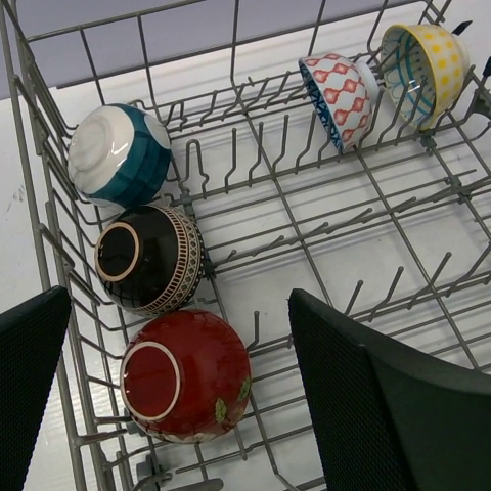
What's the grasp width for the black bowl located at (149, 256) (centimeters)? 10.0 cm
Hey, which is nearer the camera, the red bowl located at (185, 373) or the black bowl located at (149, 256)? the red bowl
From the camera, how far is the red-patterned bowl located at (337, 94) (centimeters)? 40.1 cm
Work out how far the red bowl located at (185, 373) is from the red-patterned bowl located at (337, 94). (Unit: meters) 0.308 m
